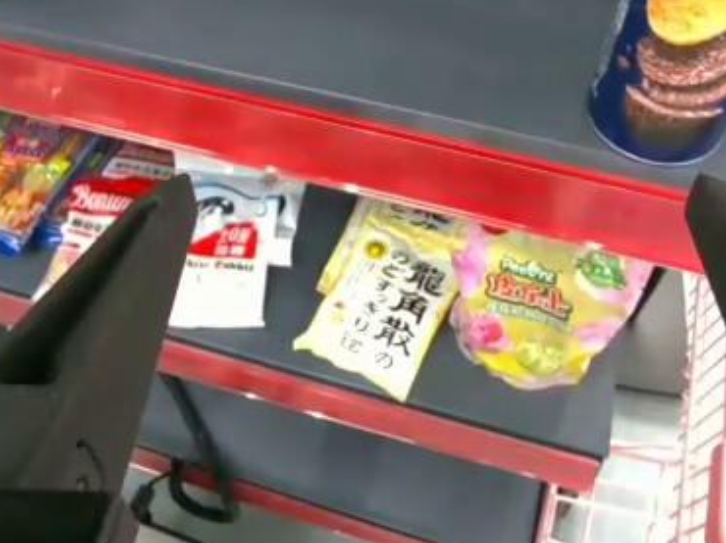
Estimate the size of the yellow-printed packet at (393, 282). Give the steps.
Physical size ≈ 17.6 cm
Opposite edges: (351, 369), (419, 232)
Size in pixels = √((419 - 351)² + (369 - 232)²) = 153 px
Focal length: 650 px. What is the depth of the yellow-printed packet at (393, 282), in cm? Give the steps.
Distance from the camera = focal length · physical size / size in pixels = 650 · 17.6 / 153 = 74.8 cm
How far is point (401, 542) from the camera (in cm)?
97.5
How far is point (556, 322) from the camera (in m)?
0.591
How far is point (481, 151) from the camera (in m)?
0.309
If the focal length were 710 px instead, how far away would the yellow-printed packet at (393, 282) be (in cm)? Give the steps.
Distance from the camera = focal length · physical size / size in pixels = 710 · 17.6 / 153 = 81.7 cm
